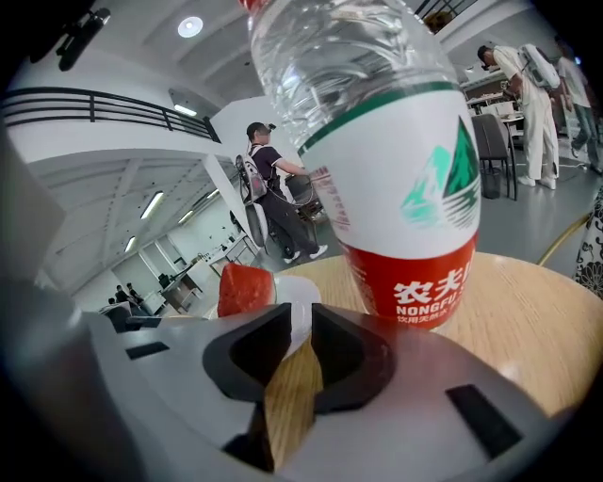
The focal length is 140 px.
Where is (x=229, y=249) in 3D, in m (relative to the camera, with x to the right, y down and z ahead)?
(-1.135, 0.222, 2.102)

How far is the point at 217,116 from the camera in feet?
8.78

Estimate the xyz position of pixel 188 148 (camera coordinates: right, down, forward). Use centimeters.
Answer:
(-194.1, -151.4, 184.6)

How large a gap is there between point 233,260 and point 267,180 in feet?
4.98

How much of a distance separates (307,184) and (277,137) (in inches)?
55.34

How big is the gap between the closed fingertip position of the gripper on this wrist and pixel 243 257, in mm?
2584

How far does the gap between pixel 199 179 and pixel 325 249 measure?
4.29 meters

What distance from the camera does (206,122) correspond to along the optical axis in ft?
9.02

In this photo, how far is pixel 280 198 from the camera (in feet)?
4.12

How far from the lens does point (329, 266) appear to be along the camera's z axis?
18.5cm

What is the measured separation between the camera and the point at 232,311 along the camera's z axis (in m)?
0.11

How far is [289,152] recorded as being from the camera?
2.90m

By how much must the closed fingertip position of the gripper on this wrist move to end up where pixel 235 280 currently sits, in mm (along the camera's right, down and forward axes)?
(-54, -12, 14)

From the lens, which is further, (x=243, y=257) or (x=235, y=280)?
(x=243, y=257)

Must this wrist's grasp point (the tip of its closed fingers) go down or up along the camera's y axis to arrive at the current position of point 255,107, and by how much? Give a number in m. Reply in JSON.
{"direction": "up", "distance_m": 3.020}

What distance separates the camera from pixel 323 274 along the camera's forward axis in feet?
0.59

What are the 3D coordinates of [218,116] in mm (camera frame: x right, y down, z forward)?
(-2121, -3050, 2677)

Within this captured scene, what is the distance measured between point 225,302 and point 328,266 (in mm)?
129

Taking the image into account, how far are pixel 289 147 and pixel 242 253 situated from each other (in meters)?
2.46

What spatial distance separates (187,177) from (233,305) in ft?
14.61

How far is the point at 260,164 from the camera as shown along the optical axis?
1.13 meters

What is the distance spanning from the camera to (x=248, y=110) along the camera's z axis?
258.9 centimetres
